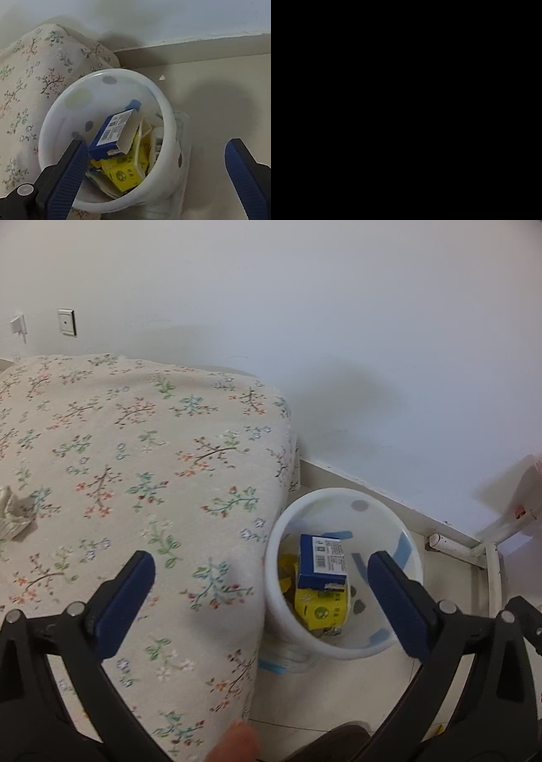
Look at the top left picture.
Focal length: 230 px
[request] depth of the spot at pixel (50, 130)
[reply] 31.9cm
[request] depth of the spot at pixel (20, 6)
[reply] 53.6cm
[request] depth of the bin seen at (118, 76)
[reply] 31.3cm
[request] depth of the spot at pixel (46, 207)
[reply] 7.6cm
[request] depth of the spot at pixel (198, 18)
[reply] 51.2cm
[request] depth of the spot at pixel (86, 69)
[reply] 42.8cm
